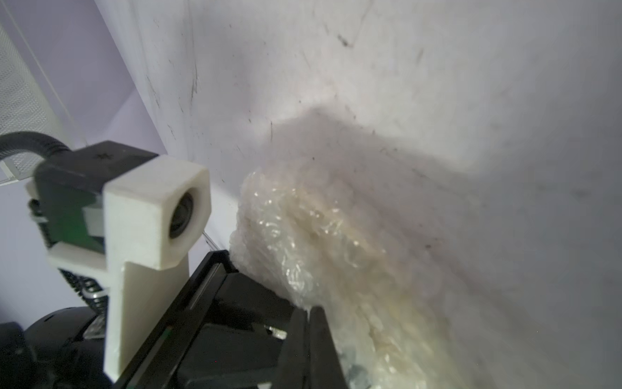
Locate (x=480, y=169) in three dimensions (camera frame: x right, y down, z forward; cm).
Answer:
(4.2, -0.6, 5.9)

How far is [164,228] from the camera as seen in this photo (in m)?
0.079

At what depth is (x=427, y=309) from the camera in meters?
0.083

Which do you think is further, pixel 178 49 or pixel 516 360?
pixel 178 49

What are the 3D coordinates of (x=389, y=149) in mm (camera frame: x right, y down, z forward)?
(25, -13, 74)

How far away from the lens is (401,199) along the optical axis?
0.266 ft

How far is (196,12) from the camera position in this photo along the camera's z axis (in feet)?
0.418

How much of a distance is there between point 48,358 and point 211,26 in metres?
0.185

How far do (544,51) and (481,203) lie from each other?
0.108ft

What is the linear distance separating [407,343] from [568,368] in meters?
0.040

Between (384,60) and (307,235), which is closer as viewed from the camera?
(384,60)

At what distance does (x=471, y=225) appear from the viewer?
6.7 centimetres

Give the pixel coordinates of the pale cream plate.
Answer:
(393, 309)

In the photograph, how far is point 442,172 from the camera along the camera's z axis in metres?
0.066

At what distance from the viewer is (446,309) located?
82 millimetres

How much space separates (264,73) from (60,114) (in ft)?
1.820

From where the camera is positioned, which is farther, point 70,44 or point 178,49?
point 70,44

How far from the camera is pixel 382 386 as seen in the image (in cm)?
8.7
